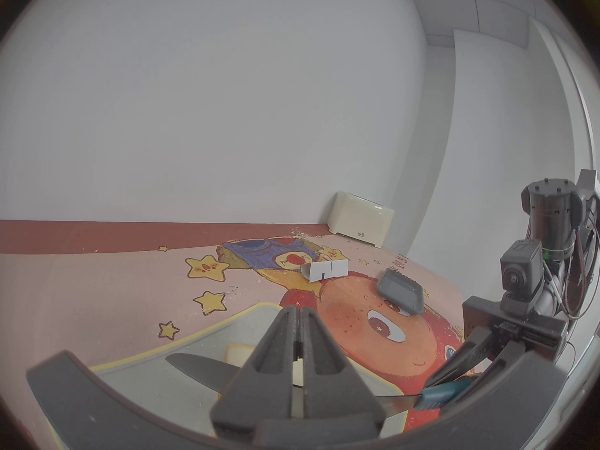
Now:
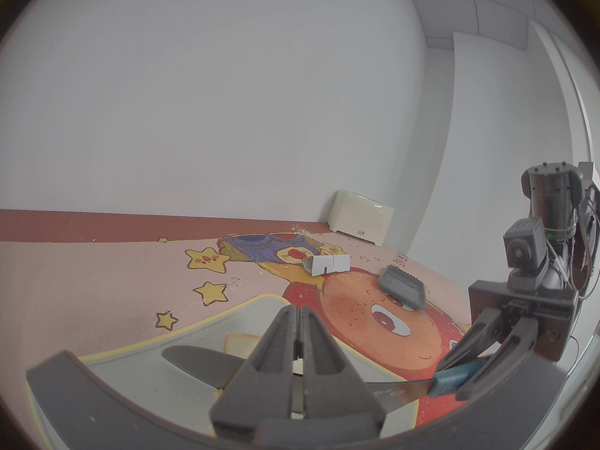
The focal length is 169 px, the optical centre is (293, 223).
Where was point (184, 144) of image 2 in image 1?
[182, 152]
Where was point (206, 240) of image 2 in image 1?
[206, 247]
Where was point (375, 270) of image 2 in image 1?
[374, 273]
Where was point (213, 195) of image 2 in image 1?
[212, 201]
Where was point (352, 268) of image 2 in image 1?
[350, 273]
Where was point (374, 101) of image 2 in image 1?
[374, 101]
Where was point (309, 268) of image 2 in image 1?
[307, 274]
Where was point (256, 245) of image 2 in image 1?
[255, 251]
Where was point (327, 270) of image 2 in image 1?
[324, 276]
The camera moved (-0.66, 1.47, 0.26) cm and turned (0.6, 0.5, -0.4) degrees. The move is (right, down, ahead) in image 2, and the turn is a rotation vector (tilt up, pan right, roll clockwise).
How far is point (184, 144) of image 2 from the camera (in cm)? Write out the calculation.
Same point in image 1: (182, 152)
Lens distortion: too large to triangulate
Depth by eye ≈ 26.3 cm
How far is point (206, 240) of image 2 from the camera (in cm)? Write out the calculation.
Same point in image 1: (206, 247)
Lens distortion: too large to triangulate
Depth by eye ≈ 26.1 cm
